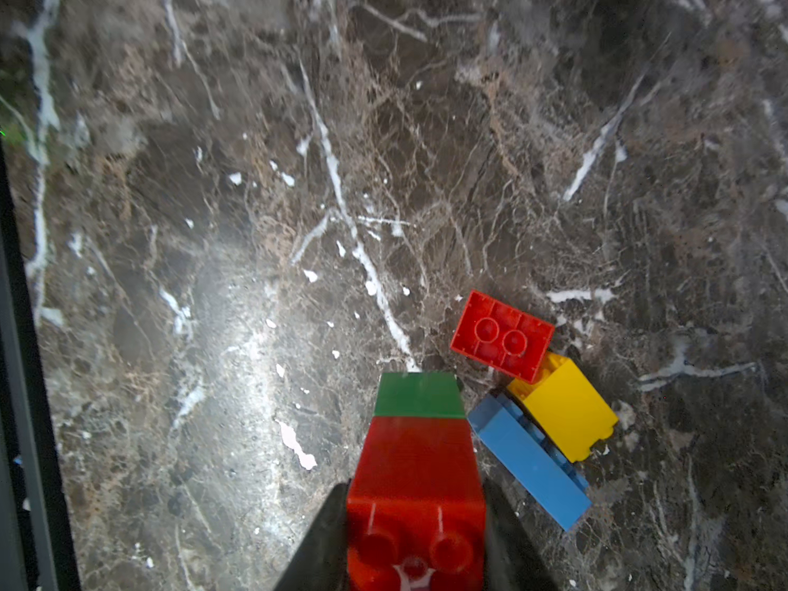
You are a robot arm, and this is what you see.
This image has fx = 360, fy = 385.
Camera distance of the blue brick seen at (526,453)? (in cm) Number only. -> 17.8
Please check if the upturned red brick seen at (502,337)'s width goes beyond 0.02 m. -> yep
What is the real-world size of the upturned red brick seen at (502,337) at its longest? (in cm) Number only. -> 4.8
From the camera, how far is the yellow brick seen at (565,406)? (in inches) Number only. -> 7.0
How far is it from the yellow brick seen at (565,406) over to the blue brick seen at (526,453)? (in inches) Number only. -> 1.2
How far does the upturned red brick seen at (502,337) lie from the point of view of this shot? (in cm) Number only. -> 19.0
